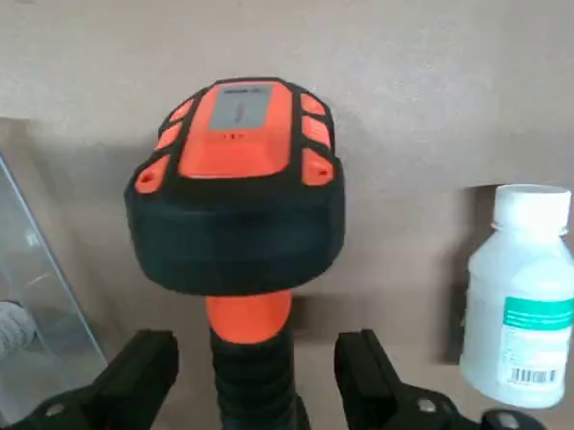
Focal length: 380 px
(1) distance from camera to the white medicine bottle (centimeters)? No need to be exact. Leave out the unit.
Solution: 16
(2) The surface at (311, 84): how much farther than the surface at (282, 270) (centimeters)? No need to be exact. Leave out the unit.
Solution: 9
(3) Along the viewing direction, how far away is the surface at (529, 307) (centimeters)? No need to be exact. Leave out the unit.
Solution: 16
